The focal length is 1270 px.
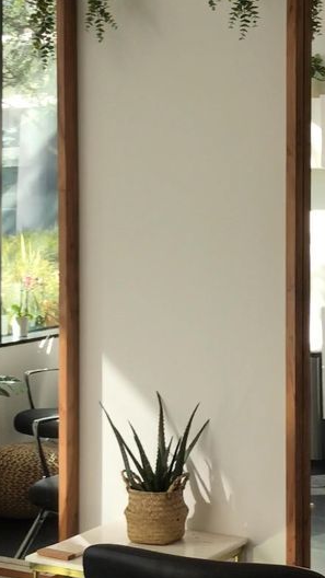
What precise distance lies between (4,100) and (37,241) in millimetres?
410

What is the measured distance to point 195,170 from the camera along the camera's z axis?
3301mm

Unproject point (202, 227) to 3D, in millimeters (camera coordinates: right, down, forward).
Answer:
(105, -160, 3301)

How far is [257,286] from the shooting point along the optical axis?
3.23m

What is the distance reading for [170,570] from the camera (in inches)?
80.2

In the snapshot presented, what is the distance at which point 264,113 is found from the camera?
318 cm

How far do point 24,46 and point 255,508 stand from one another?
141cm

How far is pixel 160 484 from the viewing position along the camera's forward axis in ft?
10.4

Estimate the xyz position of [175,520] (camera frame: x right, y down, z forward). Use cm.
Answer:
(3, 58, 318)

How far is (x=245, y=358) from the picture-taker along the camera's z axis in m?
3.26

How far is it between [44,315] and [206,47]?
87 centimetres

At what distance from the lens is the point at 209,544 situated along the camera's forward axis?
320 centimetres

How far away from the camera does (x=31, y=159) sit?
355cm

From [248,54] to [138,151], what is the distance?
0.41 meters

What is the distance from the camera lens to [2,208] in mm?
3624

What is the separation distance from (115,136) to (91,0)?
0.36 meters

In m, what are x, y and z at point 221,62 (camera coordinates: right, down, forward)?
(0.15, -0.57, 3.24)

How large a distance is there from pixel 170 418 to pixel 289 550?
1.57ft
